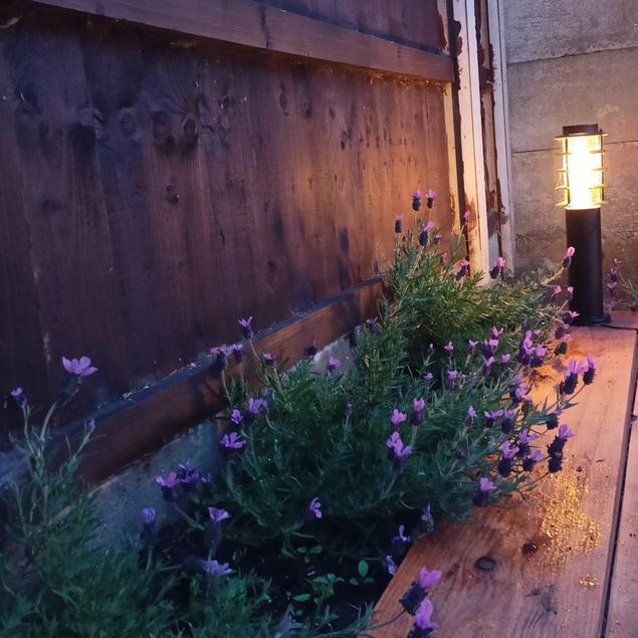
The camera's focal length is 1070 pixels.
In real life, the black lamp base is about 0.28 metres long.
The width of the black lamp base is 0.08 metres.
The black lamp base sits 2.54 metres from the camera.
